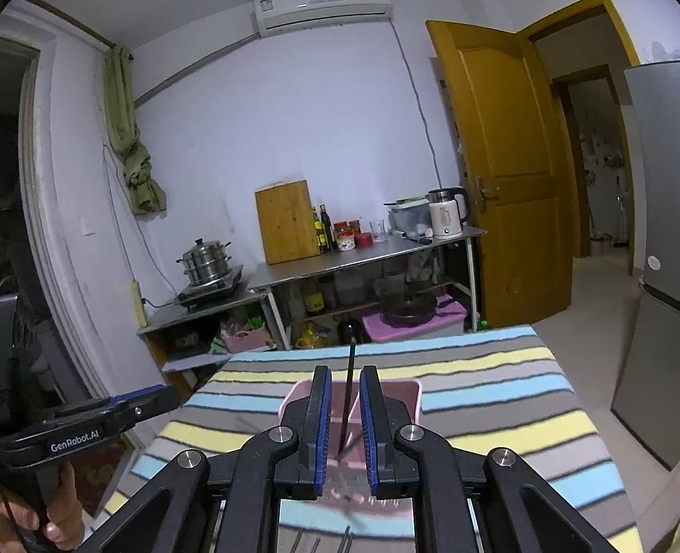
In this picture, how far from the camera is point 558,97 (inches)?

~80.7 in

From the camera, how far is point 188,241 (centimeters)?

~166.8 cm

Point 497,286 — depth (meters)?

~1.575 m

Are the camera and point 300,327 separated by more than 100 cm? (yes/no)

yes

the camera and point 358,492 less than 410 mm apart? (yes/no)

yes

